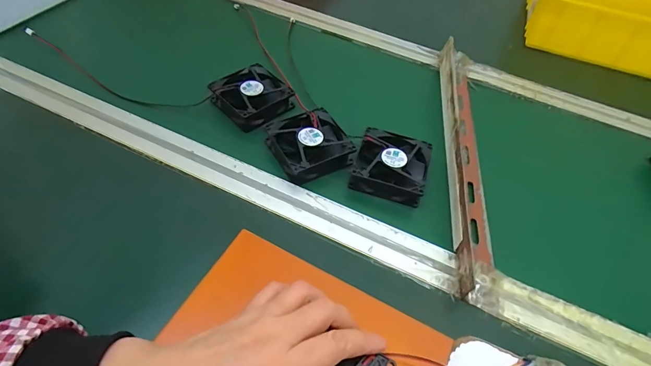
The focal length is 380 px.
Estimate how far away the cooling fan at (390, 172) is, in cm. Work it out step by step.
Opposite edges: (355, 157), (427, 177)
Real size ≈ 8.4 cm
Size in the image = sqrt((427 - 355)^2 + (177 - 157)^2) = 75 px
Depth = focal length * real size / size in the image = 380 * 8.4 / 75 = 42.6 cm
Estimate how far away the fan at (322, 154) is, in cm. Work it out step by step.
Opposite edges: (275, 158), (344, 132)
Real size ≈ 8.5 cm
Size in the image = sqrt((344 - 275)^2 + (158 - 132)^2) = 74 px
Depth = focal length * real size / size in the image = 380 * 8.5 / 74 = 43.6 cm
